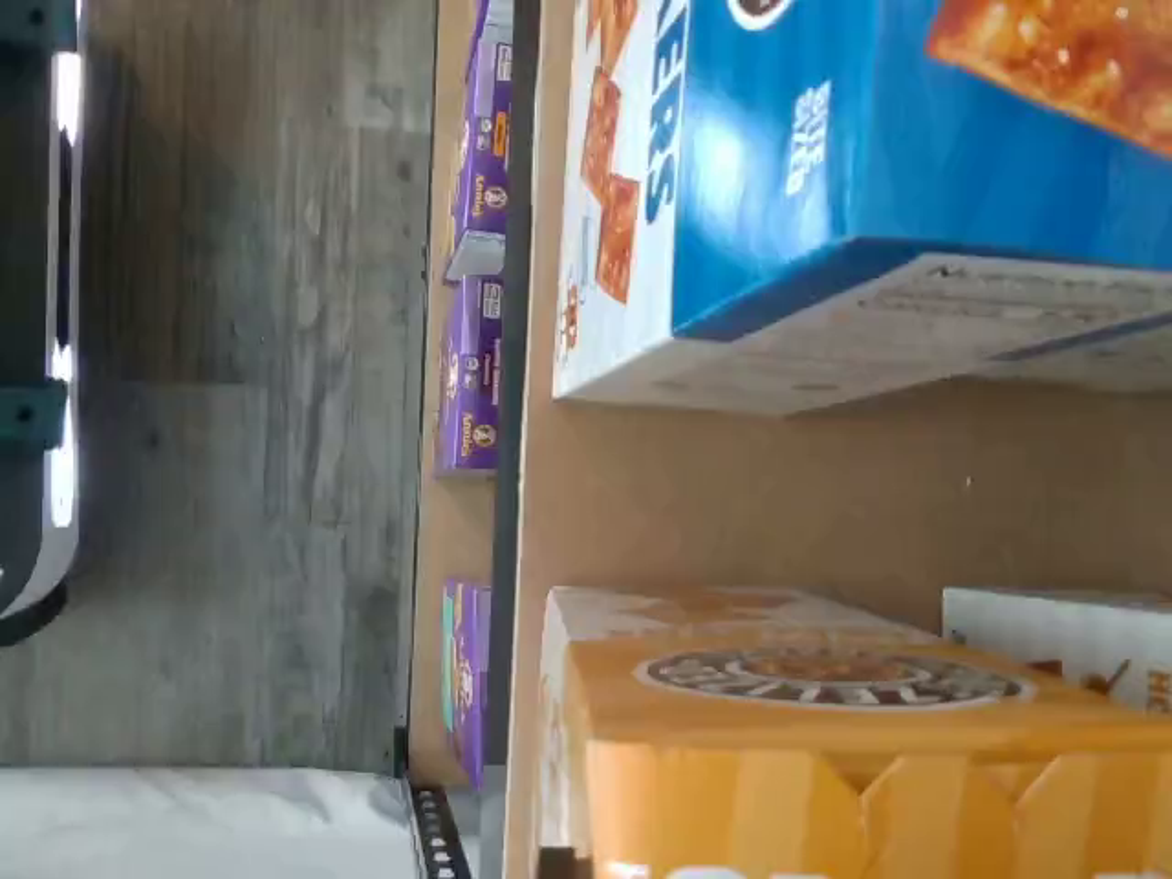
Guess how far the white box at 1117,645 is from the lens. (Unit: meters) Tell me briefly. Roughly 0.269 m from the viewpoint.
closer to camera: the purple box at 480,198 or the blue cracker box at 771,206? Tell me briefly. The blue cracker box is nearer the lens.
